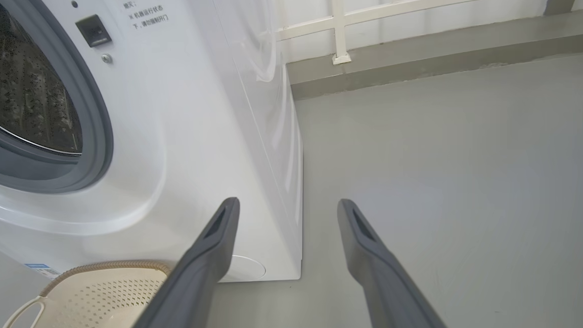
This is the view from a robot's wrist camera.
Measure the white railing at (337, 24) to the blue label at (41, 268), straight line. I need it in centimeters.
105.8 centimeters
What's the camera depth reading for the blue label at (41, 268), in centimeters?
47.2 centimeters
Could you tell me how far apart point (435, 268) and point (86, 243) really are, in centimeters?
58.6 centimeters
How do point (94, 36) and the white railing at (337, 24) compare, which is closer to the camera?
Point (94, 36)
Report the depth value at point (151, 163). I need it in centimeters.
28.2 centimeters
